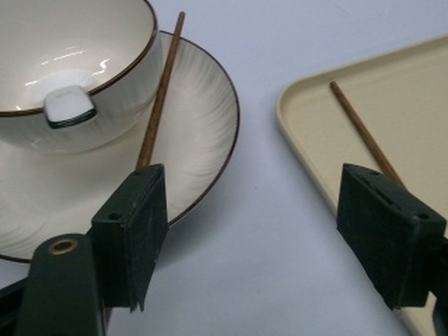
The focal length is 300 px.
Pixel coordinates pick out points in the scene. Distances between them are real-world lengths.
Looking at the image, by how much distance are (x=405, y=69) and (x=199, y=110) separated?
0.174m

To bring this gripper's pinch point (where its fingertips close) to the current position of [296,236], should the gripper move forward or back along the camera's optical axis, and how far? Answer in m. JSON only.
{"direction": "forward", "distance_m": 0.061}

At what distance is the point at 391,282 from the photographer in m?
0.075

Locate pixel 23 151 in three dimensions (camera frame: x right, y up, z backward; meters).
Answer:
(-0.133, 0.011, -0.199)

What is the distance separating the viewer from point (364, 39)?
0.894 feet

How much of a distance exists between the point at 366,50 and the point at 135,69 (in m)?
0.211

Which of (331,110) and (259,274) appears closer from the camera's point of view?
(259,274)

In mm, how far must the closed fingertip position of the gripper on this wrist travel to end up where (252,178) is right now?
83

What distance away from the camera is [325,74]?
23.2 centimetres

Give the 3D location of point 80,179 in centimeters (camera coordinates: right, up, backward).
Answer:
(-9.0, -0.7, -18.9)

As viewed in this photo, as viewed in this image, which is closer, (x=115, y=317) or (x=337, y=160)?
(x=115, y=317)

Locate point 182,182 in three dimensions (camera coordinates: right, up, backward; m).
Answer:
(-0.025, -0.009, -0.185)

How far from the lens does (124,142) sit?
203 mm

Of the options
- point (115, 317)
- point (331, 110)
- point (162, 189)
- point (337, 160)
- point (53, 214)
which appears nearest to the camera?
point (162, 189)

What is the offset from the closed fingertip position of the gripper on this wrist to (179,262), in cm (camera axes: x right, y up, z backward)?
(-3.3, -4.4, -5.3)

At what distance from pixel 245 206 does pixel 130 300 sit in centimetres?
11.9

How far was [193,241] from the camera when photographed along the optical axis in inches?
6.82

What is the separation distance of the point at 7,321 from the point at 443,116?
267 mm

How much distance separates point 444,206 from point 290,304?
112mm

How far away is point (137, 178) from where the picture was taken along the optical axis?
3.54 inches

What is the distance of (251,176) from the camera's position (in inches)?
7.72

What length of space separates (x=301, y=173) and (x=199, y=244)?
0.080 m

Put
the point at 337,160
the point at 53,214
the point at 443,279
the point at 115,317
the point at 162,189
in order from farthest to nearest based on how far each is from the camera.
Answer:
the point at 337,160
the point at 53,214
the point at 115,317
the point at 162,189
the point at 443,279

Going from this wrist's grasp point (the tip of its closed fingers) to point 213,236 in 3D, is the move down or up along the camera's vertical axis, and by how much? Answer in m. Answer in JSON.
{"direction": "down", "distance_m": 0.032}

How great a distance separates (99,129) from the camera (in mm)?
153

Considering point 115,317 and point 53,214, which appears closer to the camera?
point 115,317

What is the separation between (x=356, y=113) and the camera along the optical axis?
0.716 ft
